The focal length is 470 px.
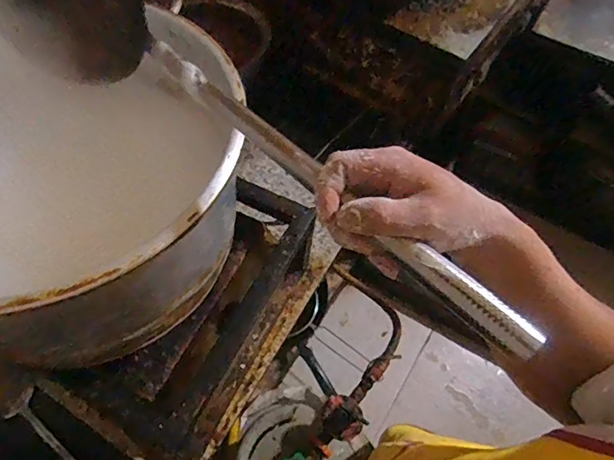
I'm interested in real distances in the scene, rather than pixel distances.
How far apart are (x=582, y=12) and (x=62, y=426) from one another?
4.627 feet

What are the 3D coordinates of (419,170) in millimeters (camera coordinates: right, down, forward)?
(73, -39, 312)

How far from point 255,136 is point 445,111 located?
80.1 cm

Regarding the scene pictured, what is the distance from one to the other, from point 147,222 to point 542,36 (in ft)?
3.323

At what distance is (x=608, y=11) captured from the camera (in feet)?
3.860

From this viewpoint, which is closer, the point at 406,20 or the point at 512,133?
the point at 406,20

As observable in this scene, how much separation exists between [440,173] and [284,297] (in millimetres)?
483

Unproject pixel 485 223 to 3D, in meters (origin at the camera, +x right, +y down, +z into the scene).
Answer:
(0.120, -0.005, 0.327)

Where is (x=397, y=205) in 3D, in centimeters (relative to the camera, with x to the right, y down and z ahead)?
(5.7, -1.5, 30.2)

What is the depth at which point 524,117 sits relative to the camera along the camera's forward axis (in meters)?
1.517

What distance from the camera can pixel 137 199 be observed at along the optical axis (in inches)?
26.82

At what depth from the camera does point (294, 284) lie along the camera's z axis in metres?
0.775

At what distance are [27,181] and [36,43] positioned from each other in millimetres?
263

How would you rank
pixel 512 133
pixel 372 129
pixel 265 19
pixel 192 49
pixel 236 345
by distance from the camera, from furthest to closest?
pixel 512 133 → pixel 372 129 → pixel 265 19 → pixel 236 345 → pixel 192 49

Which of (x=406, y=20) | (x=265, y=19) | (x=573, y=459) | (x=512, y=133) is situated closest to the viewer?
(x=573, y=459)

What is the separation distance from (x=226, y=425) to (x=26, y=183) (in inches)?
17.04

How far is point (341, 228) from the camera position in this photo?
12.42 inches

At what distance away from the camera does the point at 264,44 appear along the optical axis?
1002 millimetres

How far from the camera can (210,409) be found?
25.17 inches

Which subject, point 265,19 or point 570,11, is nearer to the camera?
point 265,19

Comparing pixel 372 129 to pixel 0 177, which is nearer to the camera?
pixel 0 177

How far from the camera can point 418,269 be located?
310mm

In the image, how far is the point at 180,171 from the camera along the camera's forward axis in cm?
70.4
